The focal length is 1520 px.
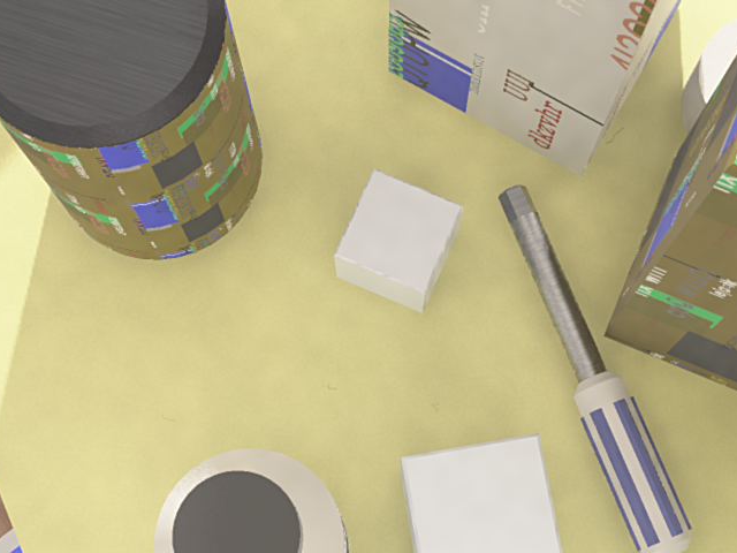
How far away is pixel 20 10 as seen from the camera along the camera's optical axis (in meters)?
0.373

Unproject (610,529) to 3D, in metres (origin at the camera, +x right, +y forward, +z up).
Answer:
(0.074, 0.463, -0.077)

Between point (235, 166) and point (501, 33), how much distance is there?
0.282 feet

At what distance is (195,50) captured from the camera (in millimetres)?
370

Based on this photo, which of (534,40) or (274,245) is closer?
(534,40)

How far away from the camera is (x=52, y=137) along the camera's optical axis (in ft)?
1.209

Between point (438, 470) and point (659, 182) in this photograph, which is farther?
point (659, 182)

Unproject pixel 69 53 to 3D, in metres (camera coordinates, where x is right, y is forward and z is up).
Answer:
(-0.073, 0.370, 0.054)

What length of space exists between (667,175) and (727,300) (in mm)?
107

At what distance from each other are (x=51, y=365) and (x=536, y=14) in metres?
0.191

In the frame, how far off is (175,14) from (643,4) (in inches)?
4.45

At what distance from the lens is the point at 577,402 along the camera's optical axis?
46.2cm

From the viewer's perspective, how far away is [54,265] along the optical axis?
484 millimetres

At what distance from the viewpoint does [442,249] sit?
45.3 centimetres

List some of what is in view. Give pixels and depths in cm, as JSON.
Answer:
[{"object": "can", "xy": [123, 113], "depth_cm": 36.6}, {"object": "screwdriver", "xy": [602, 398], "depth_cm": 45.6}, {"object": "cube", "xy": [397, 240], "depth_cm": 45.4}]

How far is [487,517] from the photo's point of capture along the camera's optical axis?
0.425m

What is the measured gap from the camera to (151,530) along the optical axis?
0.465 metres
